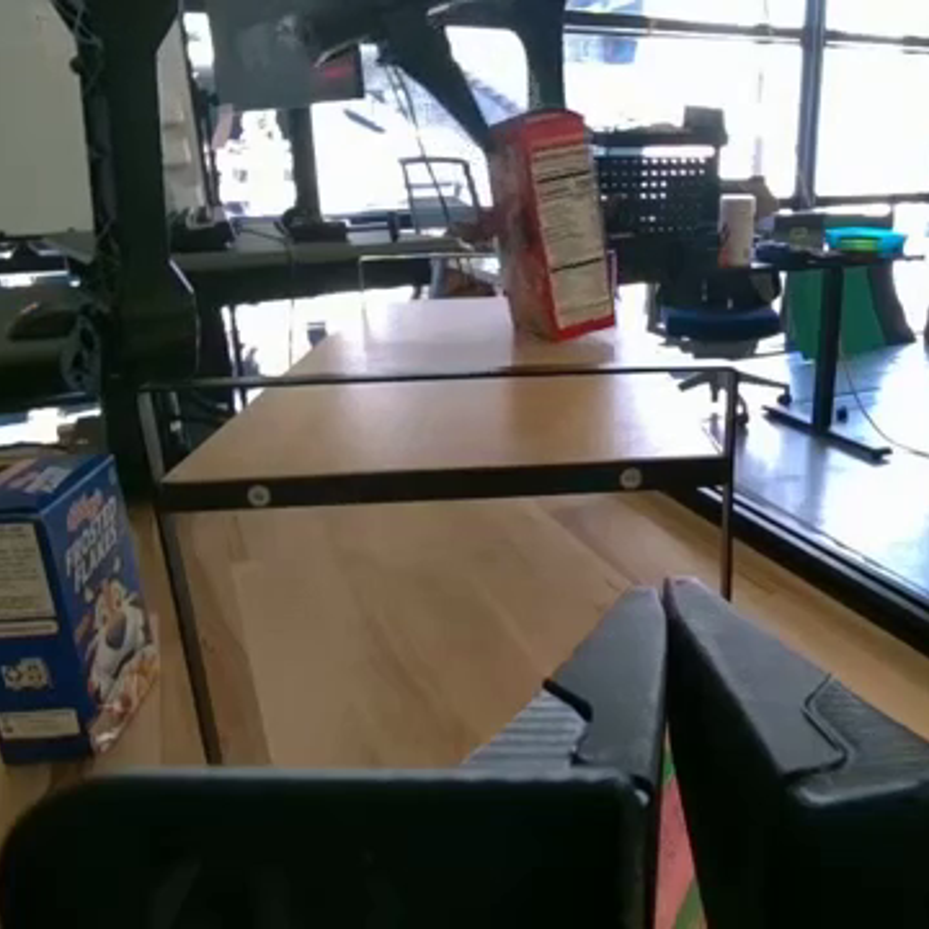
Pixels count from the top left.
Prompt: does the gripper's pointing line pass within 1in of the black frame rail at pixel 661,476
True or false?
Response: False

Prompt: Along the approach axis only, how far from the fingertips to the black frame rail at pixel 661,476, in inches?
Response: 7.0in

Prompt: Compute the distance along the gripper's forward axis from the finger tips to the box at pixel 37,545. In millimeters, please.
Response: 205mm

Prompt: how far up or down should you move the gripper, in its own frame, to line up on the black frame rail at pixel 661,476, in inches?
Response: Down by 2.0in

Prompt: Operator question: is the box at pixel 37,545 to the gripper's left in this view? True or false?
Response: True

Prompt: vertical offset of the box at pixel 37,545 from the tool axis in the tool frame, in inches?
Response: Down by 3.6in

